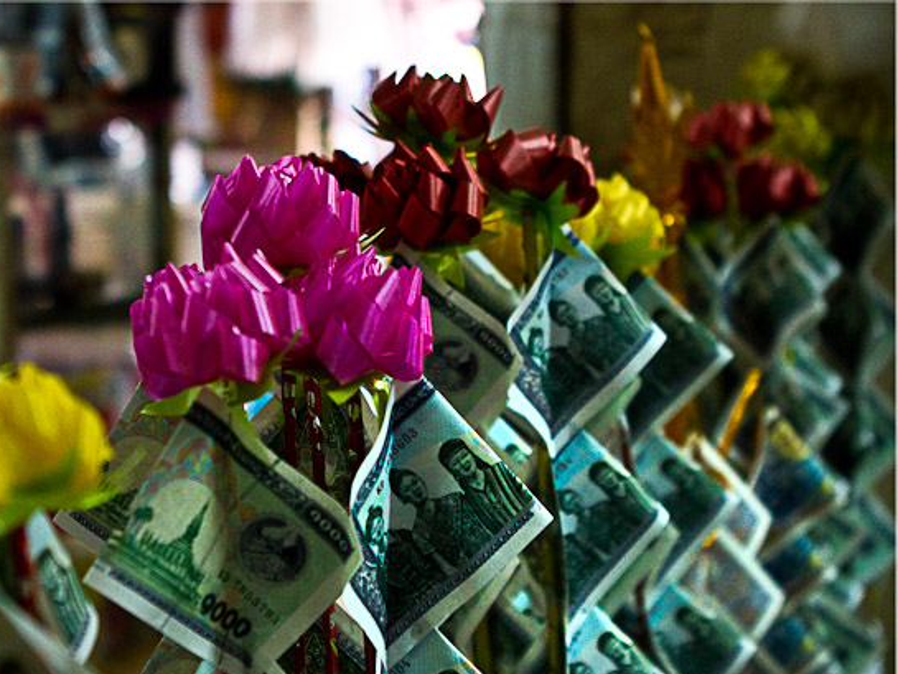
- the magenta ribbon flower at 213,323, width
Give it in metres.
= 0.057
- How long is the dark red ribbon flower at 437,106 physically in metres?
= 0.056
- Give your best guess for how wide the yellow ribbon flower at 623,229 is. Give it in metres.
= 0.054
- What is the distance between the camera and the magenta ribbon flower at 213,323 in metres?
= 0.583
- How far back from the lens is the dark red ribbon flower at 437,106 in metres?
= 0.776
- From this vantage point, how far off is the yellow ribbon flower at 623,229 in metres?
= 0.890
